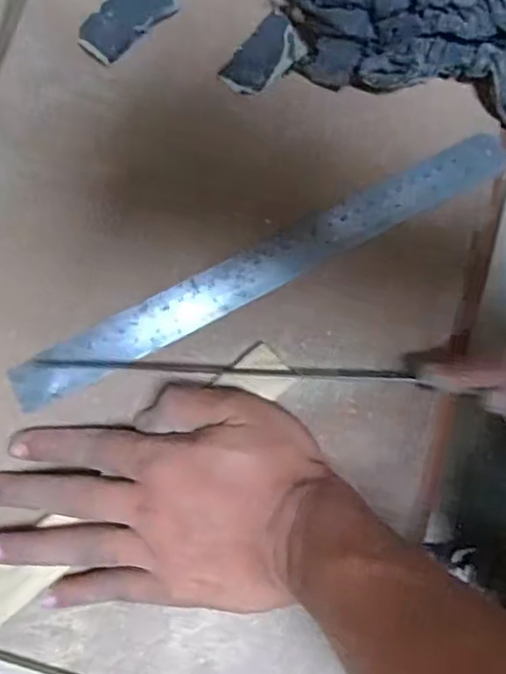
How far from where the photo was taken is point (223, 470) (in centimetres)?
32.4

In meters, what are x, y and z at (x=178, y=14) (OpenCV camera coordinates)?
(-0.047, -0.203, 0.396)

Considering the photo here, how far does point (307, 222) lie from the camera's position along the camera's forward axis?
388 mm

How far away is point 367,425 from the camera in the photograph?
0.372m

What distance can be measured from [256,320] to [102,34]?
0.663 ft

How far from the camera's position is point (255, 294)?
0.380 meters

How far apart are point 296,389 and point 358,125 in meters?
0.169

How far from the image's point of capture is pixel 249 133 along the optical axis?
0.393 meters

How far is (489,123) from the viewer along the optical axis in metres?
0.397

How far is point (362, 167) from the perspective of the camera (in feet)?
1.294

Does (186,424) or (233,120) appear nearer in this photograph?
(186,424)

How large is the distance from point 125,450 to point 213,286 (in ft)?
0.347

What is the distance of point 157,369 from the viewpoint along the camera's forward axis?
0.376m

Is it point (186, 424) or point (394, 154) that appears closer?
point (186, 424)

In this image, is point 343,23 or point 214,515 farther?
point 343,23

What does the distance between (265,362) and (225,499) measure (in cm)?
8.2

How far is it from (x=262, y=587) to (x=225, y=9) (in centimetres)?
34.4

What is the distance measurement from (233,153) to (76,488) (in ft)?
0.700

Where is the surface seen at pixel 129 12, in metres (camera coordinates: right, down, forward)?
(-0.077, -0.201, 0.390)

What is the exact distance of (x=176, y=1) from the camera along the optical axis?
1.303 ft

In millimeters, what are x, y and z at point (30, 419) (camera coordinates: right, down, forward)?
(-125, 46, 369)
